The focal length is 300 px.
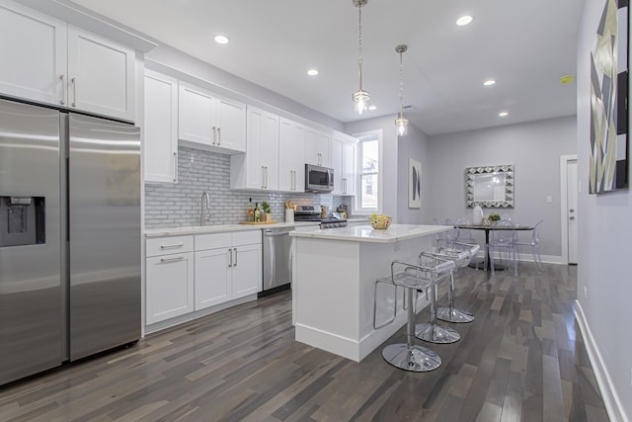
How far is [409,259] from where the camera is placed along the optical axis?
3.20 m

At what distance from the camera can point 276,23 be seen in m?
2.94

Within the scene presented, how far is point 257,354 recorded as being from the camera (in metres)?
2.37

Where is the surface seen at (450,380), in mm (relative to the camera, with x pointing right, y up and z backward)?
(889, -1120, -1994)

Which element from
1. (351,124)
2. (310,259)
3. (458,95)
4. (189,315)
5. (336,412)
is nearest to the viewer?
(336,412)

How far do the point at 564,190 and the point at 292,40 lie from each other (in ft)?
19.7

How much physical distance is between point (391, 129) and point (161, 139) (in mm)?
4114

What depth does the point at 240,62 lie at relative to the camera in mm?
3756

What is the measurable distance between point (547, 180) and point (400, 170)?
3100 millimetres

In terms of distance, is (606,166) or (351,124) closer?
(606,166)

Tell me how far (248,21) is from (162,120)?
129 cm

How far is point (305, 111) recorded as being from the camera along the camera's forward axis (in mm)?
5418

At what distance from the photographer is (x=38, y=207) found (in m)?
2.07

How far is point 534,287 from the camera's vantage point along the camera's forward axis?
4.34 metres

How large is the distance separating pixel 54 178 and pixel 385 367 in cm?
269

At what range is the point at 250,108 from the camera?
4.02 m

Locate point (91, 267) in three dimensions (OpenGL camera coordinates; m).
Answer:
(-1.68, -0.42, -2.27)

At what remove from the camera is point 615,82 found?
151 centimetres

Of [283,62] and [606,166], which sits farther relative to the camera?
[283,62]

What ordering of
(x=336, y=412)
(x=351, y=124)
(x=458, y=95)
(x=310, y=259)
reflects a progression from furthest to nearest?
(x=351, y=124) → (x=458, y=95) → (x=310, y=259) → (x=336, y=412)

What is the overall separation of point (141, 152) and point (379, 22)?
254 centimetres

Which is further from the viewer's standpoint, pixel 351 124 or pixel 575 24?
pixel 351 124

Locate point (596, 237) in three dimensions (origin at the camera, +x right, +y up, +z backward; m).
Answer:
(2.02, -0.19, -2.17)
